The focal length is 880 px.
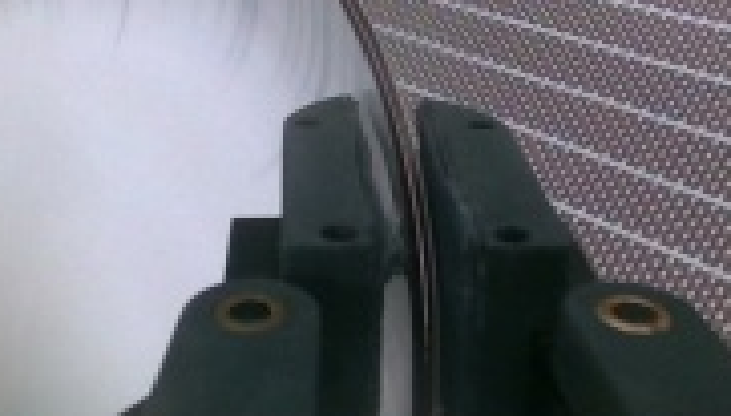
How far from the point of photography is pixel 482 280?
0.078m

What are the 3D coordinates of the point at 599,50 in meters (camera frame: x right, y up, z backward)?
(0.051, 0.034, -0.191)

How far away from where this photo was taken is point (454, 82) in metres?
0.201

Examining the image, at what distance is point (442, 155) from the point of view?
0.093 m

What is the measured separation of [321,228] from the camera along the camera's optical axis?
7.9 centimetres

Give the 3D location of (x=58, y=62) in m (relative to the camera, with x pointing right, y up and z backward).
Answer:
(-0.061, 0.029, -0.167)

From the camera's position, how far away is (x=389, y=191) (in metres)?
0.094

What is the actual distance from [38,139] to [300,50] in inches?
2.74

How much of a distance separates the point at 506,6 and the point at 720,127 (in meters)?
0.060

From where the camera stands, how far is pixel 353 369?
7.9cm

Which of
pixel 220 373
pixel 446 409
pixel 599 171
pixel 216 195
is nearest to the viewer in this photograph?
pixel 220 373

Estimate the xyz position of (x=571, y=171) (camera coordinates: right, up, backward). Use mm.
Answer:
(41, 8, -178)

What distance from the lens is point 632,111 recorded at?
180 mm

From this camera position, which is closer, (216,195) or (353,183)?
(353,183)

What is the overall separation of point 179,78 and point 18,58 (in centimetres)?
3.8

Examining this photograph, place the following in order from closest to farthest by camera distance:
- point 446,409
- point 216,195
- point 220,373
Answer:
point 220,373 < point 446,409 < point 216,195

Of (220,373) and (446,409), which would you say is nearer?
(220,373)

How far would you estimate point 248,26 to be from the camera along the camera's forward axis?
0.460 feet

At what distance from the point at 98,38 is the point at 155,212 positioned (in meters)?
0.036

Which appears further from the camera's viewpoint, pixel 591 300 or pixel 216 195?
pixel 216 195

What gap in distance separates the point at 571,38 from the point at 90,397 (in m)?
0.125

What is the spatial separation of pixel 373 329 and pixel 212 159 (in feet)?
0.264

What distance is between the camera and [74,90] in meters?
0.167
